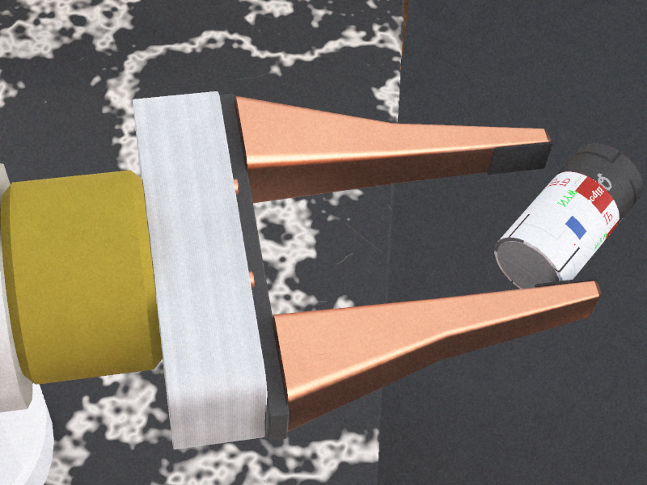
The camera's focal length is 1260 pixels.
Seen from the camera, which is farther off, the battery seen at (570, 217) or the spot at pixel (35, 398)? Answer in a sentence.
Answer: Between the battery seen at (570, 217) and the spot at pixel (35, 398), the more distant from the lens is the spot at pixel (35, 398).
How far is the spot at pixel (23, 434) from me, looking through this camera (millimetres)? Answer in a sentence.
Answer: The camera depth at the spot at pixel (23, 434) is 686 millimeters.
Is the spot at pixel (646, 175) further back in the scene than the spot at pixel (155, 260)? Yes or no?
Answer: Yes
